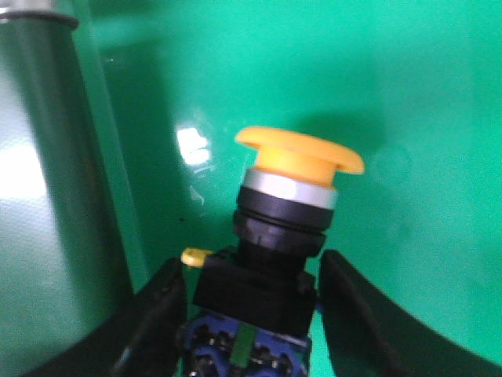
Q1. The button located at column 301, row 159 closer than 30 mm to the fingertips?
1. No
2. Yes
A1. 1

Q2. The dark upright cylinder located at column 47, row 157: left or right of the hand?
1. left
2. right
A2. 1

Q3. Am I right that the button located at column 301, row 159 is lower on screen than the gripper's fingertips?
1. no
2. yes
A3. 1

